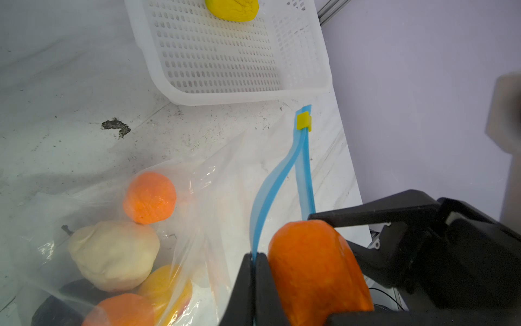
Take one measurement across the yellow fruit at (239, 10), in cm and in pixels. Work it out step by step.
Physical span ≈ 10.0 cm
Endpoints: (209, 10), (258, 10)
Span in the image = 258 − 209 = 49 px
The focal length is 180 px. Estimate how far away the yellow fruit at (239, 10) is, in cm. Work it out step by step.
Depth = focal length × physical span ÷ span in the image = 180 × 10.0 ÷ 49 = 36.7 cm
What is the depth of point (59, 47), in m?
0.233
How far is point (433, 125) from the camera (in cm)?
48.1
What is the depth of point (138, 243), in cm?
20.1
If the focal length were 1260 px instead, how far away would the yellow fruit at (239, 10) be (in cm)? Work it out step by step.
Depth = focal length × physical span ÷ span in the image = 1260 × 10.0 ÷ 49 = 257.1 cm
